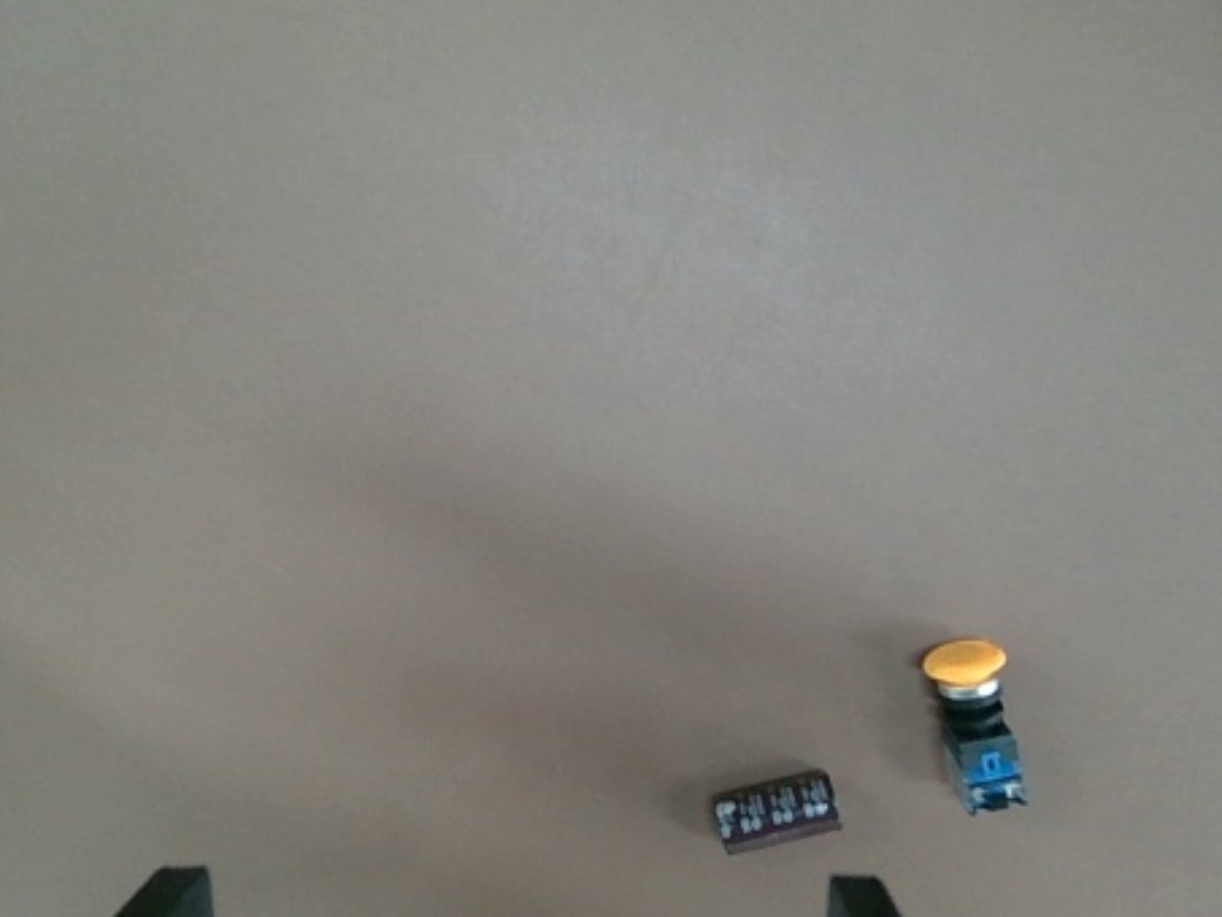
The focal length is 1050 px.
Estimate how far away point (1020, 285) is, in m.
0.51
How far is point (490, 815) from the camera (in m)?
0.57
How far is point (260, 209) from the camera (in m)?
0.53
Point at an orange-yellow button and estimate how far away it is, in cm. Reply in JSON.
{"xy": [961, 664], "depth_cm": 51.1}
